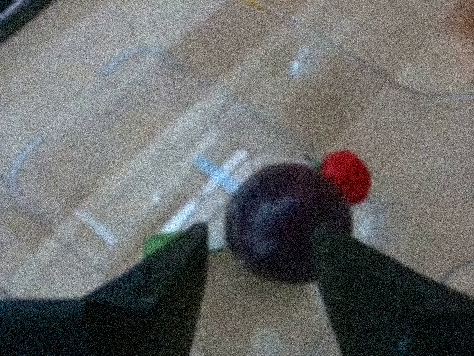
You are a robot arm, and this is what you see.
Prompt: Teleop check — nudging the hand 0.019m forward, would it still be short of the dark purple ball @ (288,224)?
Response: Yes.

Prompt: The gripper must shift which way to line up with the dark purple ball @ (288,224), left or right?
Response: Right.

